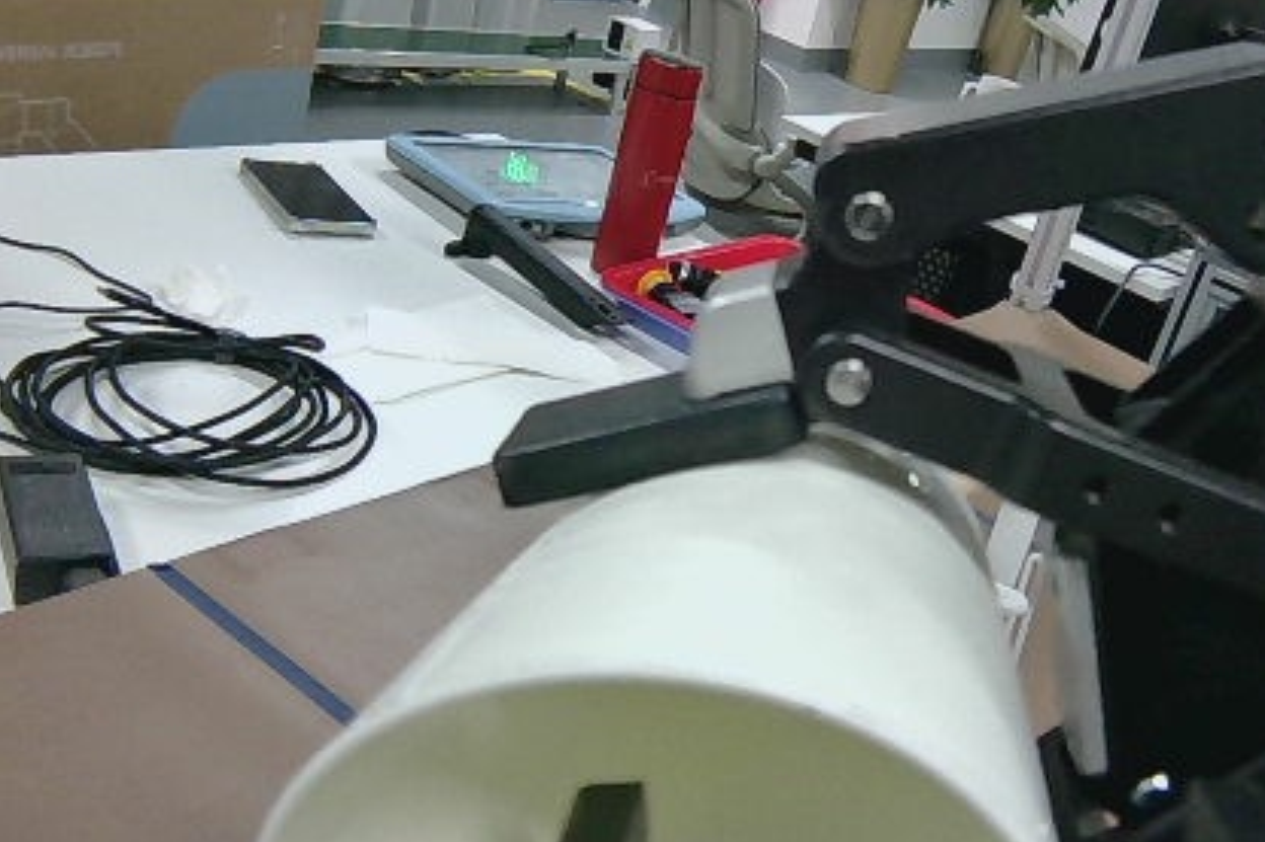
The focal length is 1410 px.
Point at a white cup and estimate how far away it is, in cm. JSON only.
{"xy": [764, 639], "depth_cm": 12.7}
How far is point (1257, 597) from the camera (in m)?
0.163
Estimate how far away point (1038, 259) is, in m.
1.392
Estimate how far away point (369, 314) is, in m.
1.159
